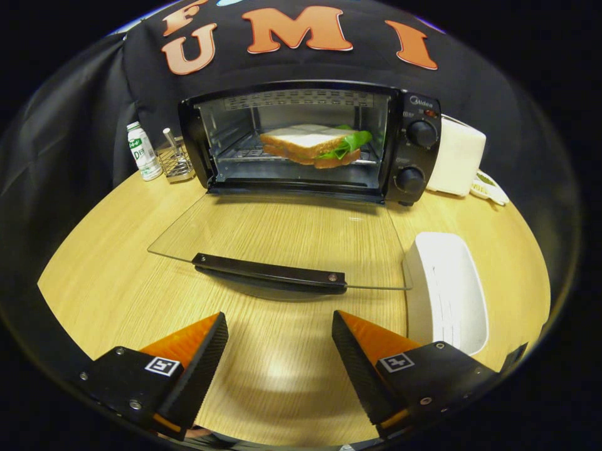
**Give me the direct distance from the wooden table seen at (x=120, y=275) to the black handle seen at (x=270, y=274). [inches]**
About 9.6 in, straight-line.

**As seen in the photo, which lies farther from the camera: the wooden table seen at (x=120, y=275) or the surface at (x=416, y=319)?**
That's the wooden table seen at (x=120, y=275).

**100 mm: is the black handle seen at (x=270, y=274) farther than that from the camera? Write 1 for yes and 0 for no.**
1

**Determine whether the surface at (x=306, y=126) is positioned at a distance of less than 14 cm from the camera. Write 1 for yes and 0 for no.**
0

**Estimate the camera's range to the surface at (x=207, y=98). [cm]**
That's 18.4 cm.

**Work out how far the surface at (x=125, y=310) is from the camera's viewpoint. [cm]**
About 16.7 cm.

